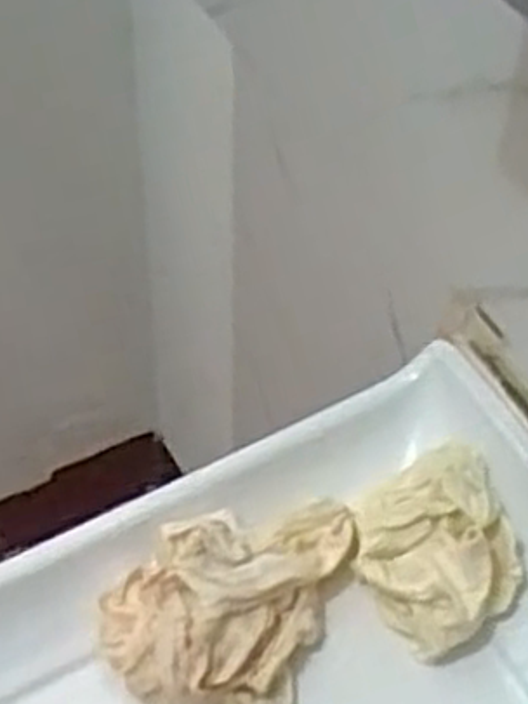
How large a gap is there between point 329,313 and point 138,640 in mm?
538

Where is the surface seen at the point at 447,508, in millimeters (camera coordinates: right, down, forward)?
(97, 80, 620)

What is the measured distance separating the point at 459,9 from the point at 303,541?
39.6 centimetres

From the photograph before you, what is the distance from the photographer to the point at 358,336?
43.12 inches

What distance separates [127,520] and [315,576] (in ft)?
0.341

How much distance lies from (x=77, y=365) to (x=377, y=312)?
0.504m

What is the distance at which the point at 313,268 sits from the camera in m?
1.066

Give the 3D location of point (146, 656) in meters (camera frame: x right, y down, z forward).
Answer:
(-0.056, 0.145, 0.590)

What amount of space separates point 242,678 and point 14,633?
0.117 m

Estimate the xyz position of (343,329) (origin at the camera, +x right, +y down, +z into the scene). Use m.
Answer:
(0.075, -0.023, 1.096)

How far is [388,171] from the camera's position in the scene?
3.182 feet

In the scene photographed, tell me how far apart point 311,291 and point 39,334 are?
0.462 m

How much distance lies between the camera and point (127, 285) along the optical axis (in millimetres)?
1375

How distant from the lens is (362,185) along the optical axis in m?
0.989

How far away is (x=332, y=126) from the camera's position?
939 millimetres

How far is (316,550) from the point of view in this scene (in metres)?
0.627

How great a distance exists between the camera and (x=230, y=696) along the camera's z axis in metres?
0.599

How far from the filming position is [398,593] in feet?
2.021
